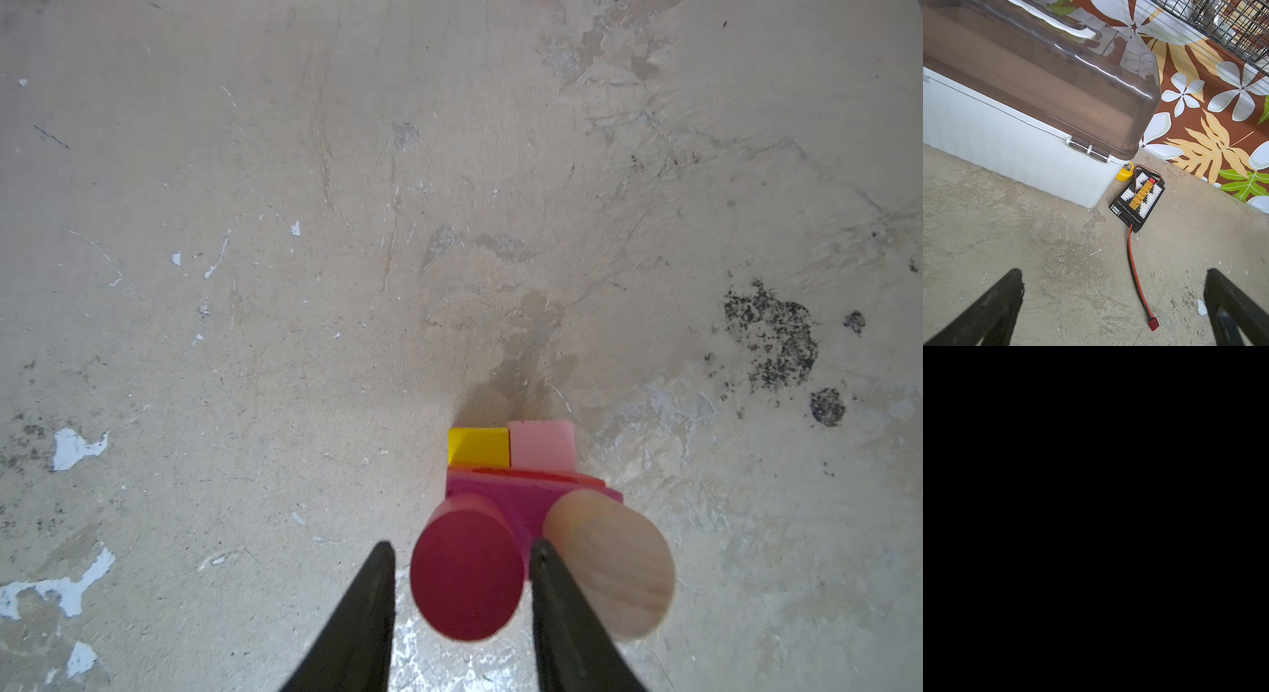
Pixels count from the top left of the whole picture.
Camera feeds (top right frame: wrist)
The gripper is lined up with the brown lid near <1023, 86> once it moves 9.4 cm to the left and 7.0 cm up.
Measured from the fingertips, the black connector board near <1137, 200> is 28.9 cm away.
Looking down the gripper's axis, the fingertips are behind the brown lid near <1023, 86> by 16.1 cm.
